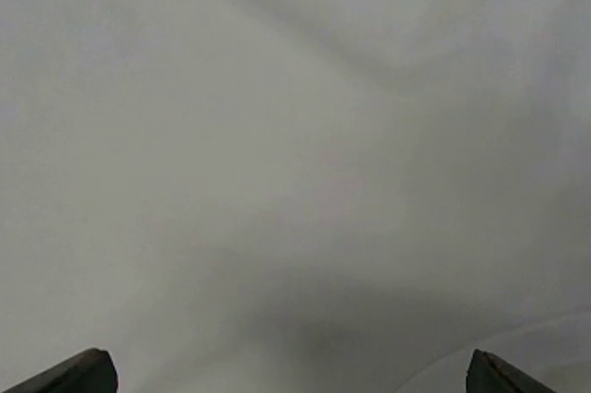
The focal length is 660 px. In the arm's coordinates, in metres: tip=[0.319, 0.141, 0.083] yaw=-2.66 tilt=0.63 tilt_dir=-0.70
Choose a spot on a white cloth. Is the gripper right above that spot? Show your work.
White cloth: at (274, 140)
Going straight down, the gripper lands at: (359, 278)
Gap right in the picture ≈ -0.028 m
Gap up in the picture ≈ 0.044 m
Picture right, in the arm's axes = (cos(yaw), sin(yaw)) = (cos(-2.66), sin(-2.66)) = (-0.886, -0.463)
Picture up, in the arm's axes = (-sin(yaw), cos(yaw)) = (0.463, -0.886)
Move = gap right × picture right + gap up × picture up = -0.028 × (-0.886, -0.463) + 0.044 × (0.463, -0.886) = (0.045, -0.026) m
Target = tip + move = (0.319, 0.141) + (0.045, -0.026) = (0.364, 0.115) m
Distance to move = √(0.045² + (-0.026)²) = 0.052 m
Lined up (within 0.02 m)? 0.052 ≥ 0.02, so no
